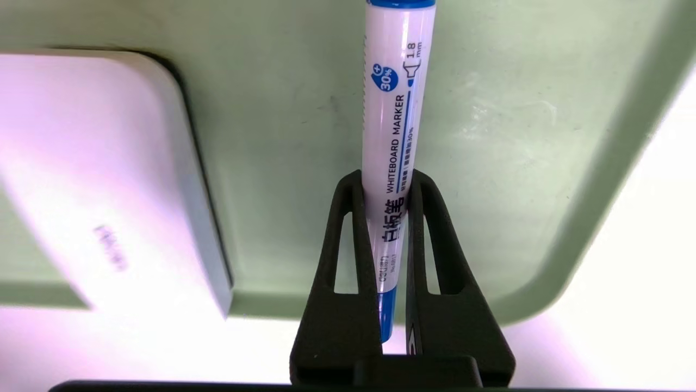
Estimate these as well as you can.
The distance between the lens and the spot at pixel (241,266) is 179 mm.
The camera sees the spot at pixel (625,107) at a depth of 123 mm.
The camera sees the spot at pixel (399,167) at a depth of 106 mm.
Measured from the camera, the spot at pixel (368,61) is 90 mm away.
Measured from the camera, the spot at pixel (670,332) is 193 mm away.
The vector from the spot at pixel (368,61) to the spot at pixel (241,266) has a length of 128 mm.
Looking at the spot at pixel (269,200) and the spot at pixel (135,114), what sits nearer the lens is the spot at pixel (135,114).
